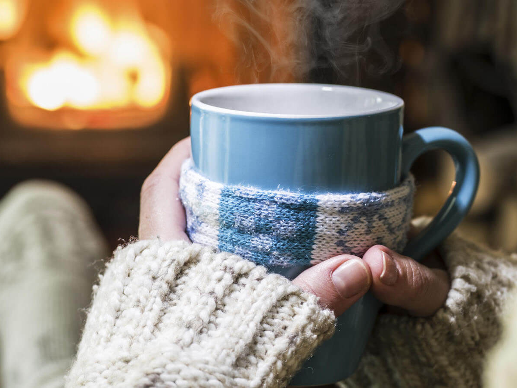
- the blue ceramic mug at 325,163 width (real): 0.10 m
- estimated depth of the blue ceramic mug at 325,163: 0.33 m
